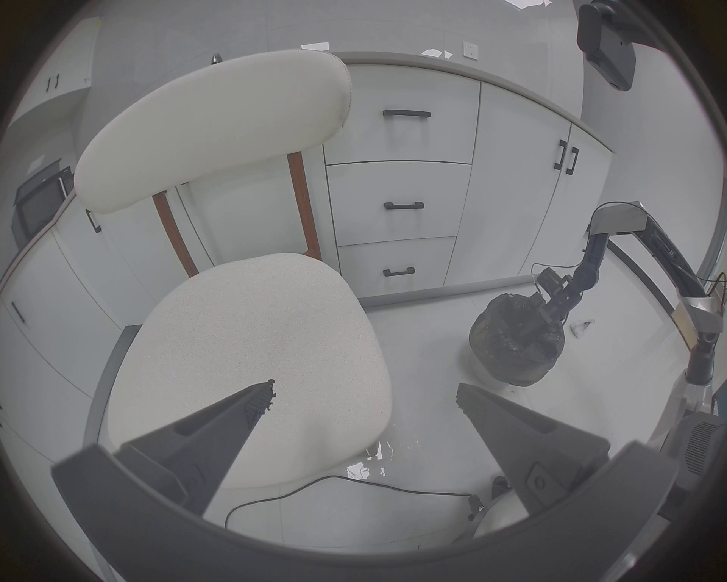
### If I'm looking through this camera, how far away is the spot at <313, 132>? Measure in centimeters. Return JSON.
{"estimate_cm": 23.0}

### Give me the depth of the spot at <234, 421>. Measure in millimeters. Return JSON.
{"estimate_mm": 60}

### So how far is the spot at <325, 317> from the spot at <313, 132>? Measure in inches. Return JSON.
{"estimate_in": 10.3}

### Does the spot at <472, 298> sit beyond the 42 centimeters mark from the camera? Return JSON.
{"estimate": true}

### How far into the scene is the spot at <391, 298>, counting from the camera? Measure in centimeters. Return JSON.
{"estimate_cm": 80.9}

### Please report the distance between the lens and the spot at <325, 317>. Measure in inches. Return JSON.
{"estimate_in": 9.9}

